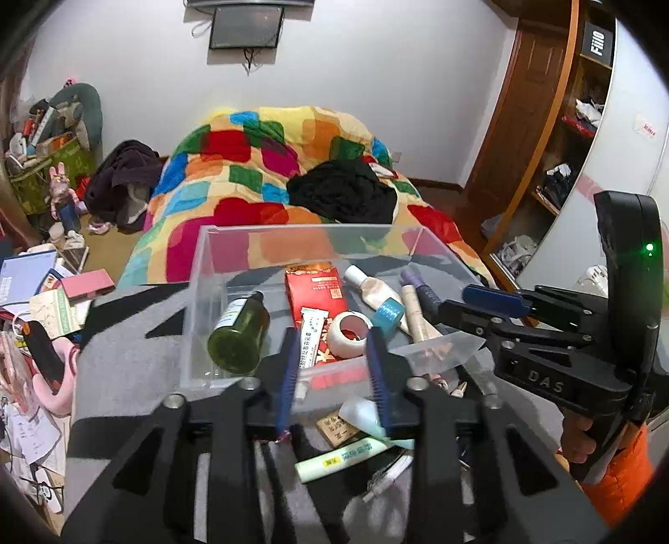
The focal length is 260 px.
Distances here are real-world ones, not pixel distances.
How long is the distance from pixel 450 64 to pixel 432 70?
19.9 cm

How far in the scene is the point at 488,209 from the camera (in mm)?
2017

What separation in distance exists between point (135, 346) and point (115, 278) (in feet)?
1.742

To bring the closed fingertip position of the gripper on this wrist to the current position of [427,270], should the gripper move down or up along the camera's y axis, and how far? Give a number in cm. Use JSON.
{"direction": "up", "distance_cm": 3.5}

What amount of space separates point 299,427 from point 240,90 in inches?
66.82

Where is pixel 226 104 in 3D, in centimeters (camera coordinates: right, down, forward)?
(-67.4, -102.6, 125.0)

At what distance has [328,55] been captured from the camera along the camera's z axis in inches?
47.04

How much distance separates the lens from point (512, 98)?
1425 millimetres

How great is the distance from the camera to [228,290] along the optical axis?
0.866 ft

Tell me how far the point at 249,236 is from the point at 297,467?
203 millimetres

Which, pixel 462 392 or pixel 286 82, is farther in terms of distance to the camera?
pixel 286 82

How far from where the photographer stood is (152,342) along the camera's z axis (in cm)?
18.1

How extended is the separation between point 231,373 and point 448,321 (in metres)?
0.165

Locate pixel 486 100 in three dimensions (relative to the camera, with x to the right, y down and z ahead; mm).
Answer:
(1376, -1545, 1660)

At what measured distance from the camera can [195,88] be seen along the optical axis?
108.6cm

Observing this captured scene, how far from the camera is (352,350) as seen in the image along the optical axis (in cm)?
20.3

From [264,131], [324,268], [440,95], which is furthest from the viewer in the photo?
[440,95]

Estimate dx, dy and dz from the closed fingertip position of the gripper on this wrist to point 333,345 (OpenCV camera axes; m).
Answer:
(-0.001, 0.028, 0.079)

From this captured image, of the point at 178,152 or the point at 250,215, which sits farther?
the point at 178,152

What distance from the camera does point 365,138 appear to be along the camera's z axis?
886mm

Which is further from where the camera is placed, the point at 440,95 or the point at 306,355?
the point at 440,95

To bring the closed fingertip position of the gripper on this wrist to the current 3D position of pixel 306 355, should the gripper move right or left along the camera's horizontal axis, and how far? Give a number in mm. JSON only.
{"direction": "left", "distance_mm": 23}

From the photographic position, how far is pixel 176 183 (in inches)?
22.86

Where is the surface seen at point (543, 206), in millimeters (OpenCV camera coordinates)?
(1296, -393, 1170)

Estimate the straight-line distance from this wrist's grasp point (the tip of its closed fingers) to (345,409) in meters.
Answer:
0.074

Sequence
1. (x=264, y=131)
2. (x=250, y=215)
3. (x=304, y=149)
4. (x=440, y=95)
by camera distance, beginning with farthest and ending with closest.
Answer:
1. (x=440, y=95)
2. (x=304, y=149)
3. (x=264, y=131)
4. (x=250, y=215)

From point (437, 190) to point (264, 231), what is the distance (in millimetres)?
2406
